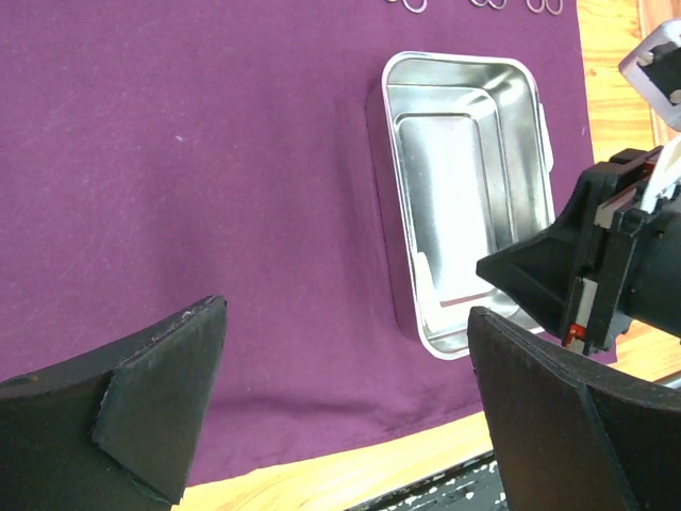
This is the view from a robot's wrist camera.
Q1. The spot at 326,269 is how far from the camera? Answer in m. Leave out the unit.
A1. 0.328

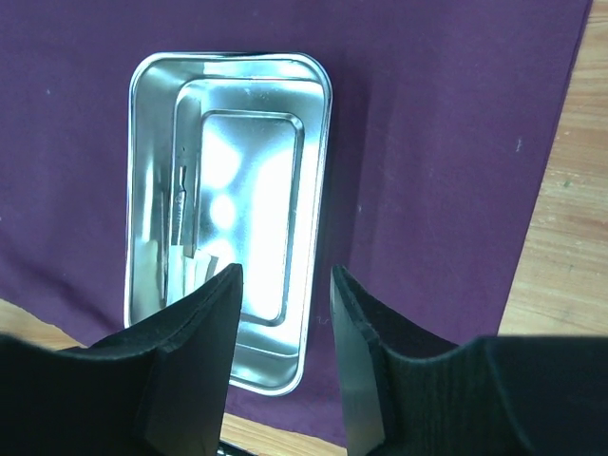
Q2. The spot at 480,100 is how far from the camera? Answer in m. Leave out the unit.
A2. 0.239

